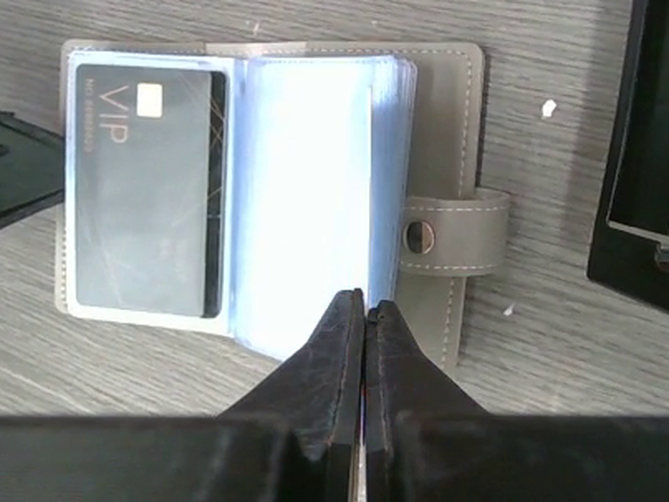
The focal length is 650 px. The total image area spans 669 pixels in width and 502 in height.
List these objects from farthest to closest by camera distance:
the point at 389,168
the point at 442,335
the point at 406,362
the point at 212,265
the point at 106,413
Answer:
the point at 106,413, the point at 212,265, the point at 442,335, the point at 389,168, the point at 406,362

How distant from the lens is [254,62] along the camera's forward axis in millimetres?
209

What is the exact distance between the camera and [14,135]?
0.22m

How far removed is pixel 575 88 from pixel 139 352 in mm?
187

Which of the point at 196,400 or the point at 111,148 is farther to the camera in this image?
the point at 196,400

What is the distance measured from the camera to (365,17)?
204mm

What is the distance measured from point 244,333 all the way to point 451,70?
0.357ft

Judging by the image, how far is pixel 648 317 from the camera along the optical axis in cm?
18.0

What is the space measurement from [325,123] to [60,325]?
156 millimetres

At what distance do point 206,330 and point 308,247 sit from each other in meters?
0.06

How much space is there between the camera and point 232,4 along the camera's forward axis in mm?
223

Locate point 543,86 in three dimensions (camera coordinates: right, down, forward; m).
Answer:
(0.061, -0.048, 0.183)

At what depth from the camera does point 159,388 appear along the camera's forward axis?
25.9 centimetres

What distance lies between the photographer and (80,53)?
224 mm

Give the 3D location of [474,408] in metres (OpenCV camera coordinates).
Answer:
(0.019, 0.021, 0.087)

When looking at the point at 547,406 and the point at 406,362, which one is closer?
the point at 406,362

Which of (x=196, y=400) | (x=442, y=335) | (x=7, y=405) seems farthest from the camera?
(x=7, y=405)

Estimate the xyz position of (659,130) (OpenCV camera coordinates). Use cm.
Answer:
(7.3, -2.7, 14.0)

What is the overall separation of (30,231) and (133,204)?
0.07m

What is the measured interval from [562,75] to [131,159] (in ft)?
0.47

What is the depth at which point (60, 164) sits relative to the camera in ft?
0.77

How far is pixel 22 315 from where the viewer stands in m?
0.29
